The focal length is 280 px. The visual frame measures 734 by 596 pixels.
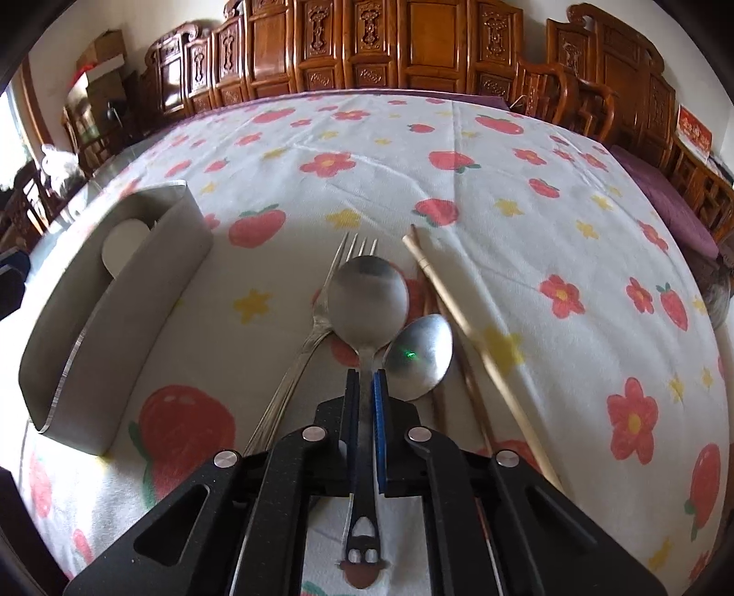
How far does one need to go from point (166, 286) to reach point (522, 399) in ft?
0.744

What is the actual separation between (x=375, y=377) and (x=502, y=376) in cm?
6.7

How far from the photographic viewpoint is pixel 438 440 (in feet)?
0.248

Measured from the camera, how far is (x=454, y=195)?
21.6cm

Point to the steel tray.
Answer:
(115, 312)

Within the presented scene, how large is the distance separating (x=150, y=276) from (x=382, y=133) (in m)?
0.299

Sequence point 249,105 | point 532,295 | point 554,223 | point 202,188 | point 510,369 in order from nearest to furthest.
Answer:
point 510,369, point 532,295, point 554,223, point 202,188, point 249,105

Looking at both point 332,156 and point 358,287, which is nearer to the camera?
point 358,287

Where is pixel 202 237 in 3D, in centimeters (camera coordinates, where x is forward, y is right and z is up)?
(18.6, -12.4, 5.5)

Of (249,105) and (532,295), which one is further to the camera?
(249,105)

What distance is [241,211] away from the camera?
0.225 m

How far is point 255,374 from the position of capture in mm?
140

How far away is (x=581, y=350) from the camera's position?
0.132m

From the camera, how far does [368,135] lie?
29.7cm

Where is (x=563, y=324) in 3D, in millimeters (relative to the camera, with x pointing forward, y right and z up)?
(143, 122, -9)

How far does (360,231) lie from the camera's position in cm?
19.5

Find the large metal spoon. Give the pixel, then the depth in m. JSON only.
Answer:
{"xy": [367, 298], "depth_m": 0.143}

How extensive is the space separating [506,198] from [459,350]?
0.521ft

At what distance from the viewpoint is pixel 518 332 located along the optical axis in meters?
0.143
